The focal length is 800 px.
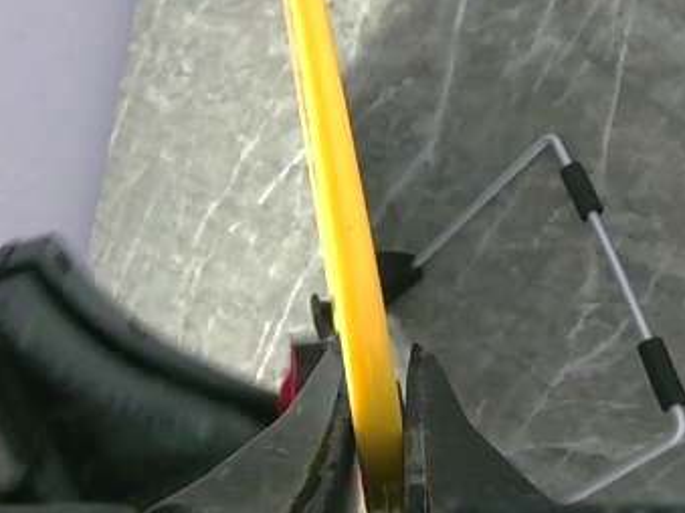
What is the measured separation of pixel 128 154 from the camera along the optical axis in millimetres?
770

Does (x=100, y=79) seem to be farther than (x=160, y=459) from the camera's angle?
Yes

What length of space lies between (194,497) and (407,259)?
35.1cm

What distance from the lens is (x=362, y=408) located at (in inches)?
4.48

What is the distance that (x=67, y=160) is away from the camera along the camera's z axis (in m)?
0.827

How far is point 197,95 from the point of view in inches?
25.90

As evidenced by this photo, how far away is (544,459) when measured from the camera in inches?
13.66

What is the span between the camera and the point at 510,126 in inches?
14.88

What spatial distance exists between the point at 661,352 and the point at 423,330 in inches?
5.59

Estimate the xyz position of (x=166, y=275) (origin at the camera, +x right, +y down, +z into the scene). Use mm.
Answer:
(-146, 16, 683)

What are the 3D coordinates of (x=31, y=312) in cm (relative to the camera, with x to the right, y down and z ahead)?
(-8.7, 1.6, 23.2)

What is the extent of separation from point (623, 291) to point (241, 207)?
0.331 m

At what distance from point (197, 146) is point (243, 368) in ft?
0.631

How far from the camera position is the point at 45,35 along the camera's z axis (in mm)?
778

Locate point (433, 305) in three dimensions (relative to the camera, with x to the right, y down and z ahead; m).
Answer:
(0.048, 0.026, 0.412)

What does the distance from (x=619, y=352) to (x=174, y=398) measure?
181mm

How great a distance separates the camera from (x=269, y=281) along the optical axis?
0.548m

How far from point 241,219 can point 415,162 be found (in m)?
0.191

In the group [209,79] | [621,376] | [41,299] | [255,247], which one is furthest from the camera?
[209,79]

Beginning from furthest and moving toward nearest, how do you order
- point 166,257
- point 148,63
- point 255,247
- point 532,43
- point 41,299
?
point 148,63
point 166,257
point 255,247
point 532,43
point 41,299

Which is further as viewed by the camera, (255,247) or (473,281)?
(255,247)

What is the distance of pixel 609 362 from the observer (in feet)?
1.061
